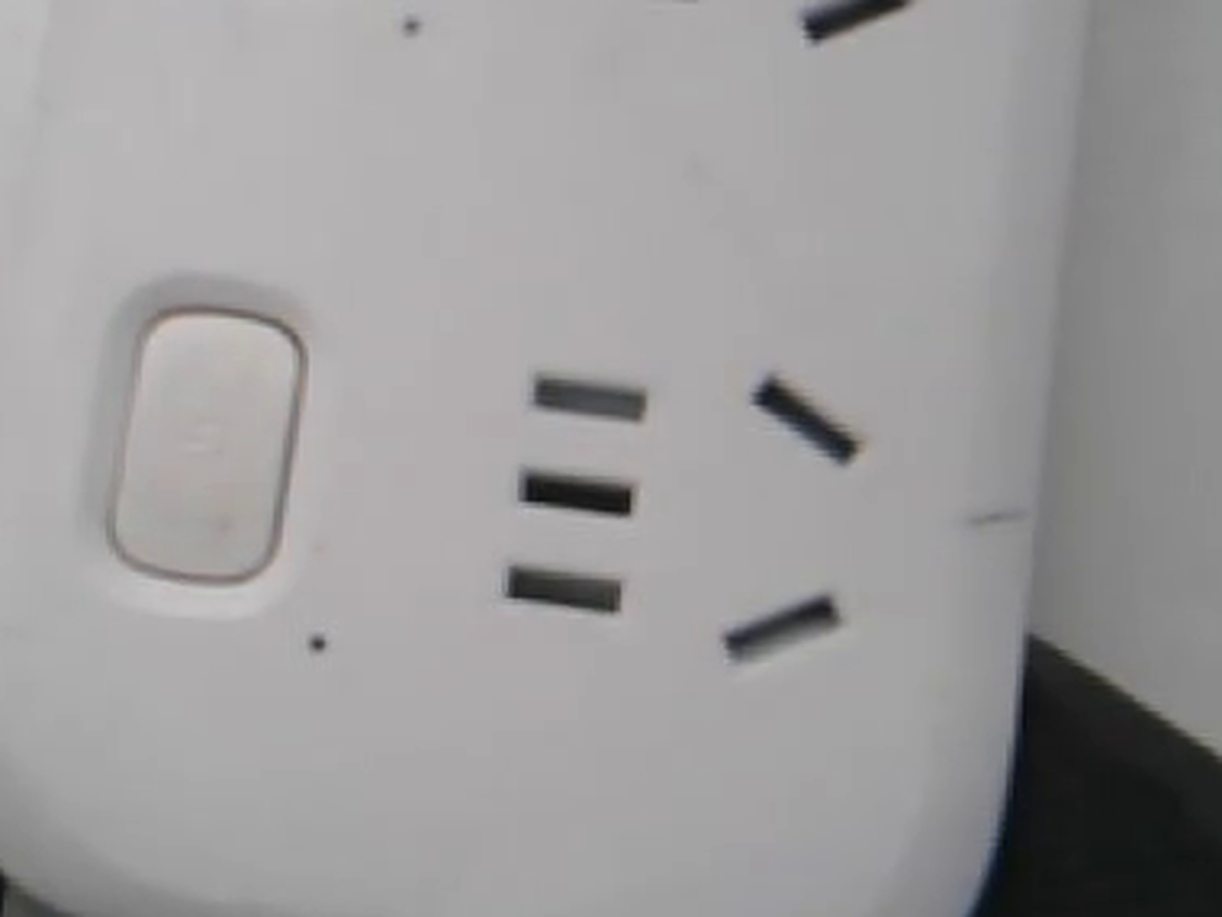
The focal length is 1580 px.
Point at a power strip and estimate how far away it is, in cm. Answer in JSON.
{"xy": [506, 558], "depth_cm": 9.8}
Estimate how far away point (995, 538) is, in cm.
9.7
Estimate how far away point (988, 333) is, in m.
0.100
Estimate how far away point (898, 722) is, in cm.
9.6
